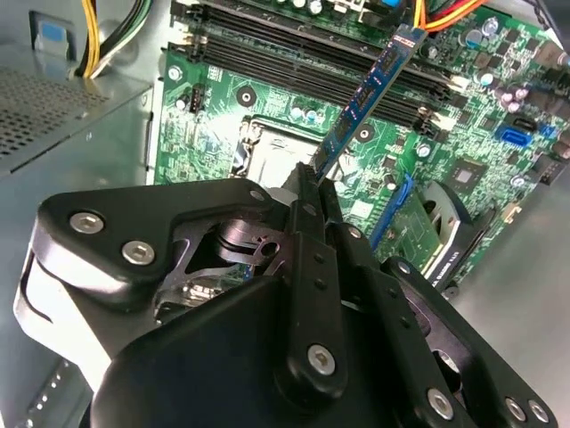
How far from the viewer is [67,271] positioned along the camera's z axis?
0.07 metres

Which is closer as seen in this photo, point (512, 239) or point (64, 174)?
point (64, 174)

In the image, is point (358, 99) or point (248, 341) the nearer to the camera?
point (248, 341)

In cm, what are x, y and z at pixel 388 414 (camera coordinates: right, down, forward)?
(2.1, 4.0, 6.9)

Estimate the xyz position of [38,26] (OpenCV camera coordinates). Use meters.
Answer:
(-0.145, -0.109, 0.206)

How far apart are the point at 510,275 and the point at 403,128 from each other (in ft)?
0.41

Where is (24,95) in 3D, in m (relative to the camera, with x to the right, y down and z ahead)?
(-0.120, -0.054, 0.162)

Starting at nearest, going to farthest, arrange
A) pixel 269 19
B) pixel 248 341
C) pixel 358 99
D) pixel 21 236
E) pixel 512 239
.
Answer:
1. pixel 248 341
2. pixel 21 236
3. pixel 358 99
4. pixel 269 19
5. pixel 512 239

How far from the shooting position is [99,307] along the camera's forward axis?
7.0 cm

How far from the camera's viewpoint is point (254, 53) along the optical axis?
0.19 metres

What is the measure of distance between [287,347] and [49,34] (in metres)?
0.24

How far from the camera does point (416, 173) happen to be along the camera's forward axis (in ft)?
0.75

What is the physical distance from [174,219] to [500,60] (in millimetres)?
195

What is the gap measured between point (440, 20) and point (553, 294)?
164mm

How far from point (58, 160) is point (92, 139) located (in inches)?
1.06

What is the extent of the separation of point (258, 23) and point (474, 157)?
0.498 ft

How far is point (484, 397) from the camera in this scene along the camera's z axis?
0.08 m

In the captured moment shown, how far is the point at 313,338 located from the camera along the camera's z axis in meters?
0.07

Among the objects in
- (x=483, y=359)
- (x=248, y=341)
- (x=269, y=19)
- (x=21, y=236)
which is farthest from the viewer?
(x=269, y=19)

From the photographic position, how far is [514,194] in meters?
0.23

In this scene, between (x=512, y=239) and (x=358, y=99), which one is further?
(x=512, y=239)

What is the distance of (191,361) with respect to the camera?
6.1 cm

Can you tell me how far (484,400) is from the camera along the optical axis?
0.08 m
